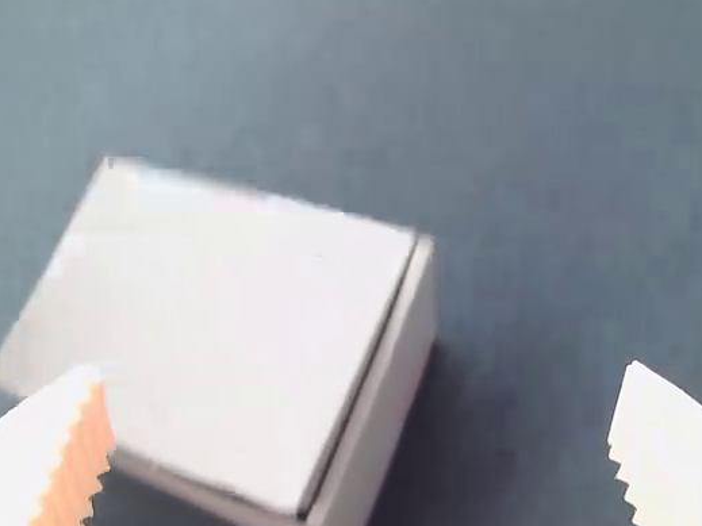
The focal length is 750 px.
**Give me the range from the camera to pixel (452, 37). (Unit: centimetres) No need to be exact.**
50

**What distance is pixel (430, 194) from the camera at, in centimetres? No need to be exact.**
44

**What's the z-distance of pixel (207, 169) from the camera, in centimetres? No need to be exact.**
47

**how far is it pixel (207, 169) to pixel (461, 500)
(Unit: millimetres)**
261

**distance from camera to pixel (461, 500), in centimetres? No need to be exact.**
35

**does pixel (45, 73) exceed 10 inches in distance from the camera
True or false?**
true

